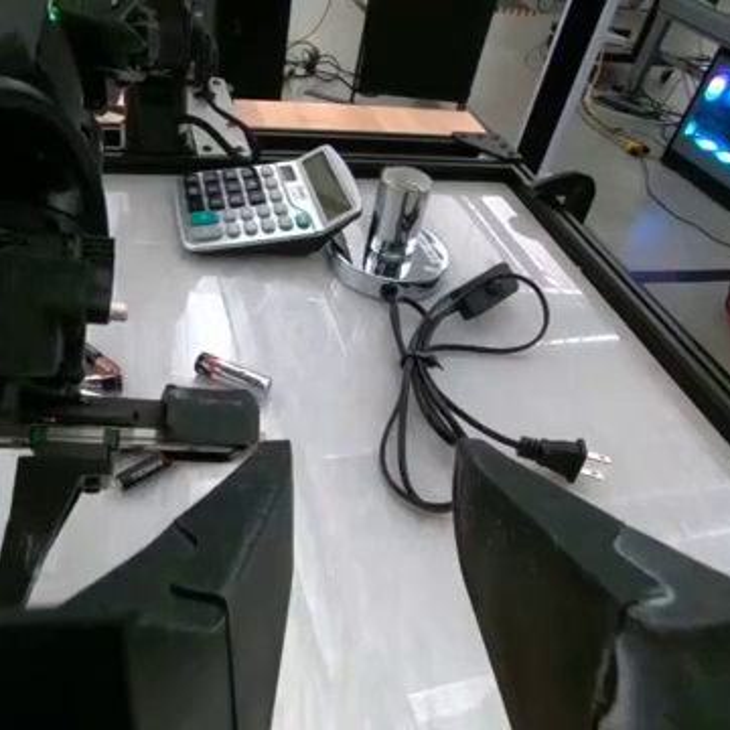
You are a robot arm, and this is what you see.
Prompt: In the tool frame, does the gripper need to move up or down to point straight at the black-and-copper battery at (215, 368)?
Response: down

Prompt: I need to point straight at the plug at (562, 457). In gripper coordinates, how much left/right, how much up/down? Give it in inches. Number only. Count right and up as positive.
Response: [5.1, -5.1]

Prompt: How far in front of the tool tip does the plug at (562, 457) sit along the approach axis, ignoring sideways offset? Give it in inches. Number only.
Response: 9.6

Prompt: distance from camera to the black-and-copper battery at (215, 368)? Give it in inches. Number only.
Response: 16.3

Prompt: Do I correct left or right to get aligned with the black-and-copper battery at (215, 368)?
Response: left

